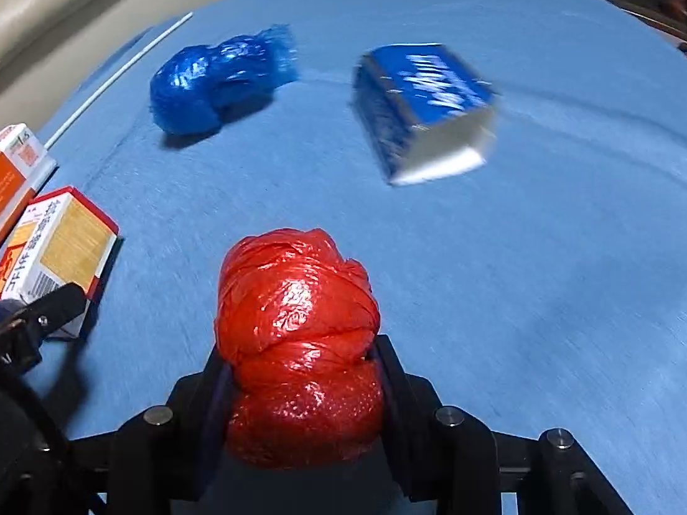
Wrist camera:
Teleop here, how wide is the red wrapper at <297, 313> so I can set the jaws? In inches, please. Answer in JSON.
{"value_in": 1.6}
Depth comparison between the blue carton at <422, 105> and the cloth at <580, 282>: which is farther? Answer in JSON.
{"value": "blue carton"}
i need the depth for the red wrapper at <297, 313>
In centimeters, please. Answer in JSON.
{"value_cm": 9.7}
